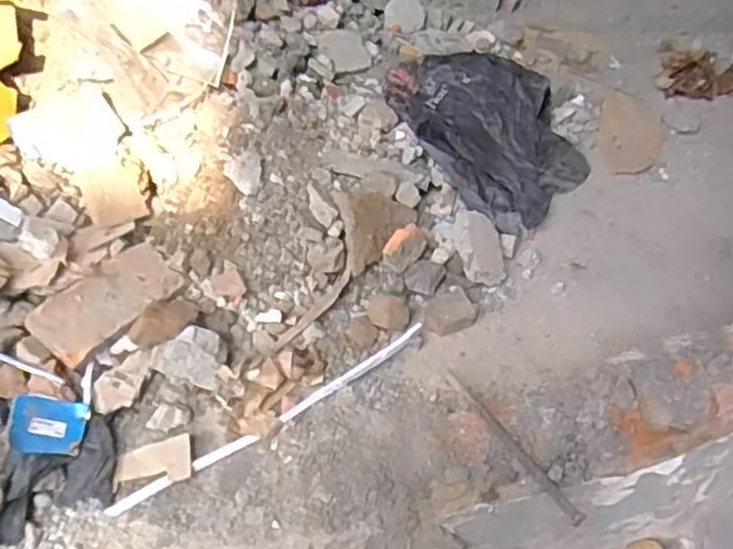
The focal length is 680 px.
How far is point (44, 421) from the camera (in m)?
0.88
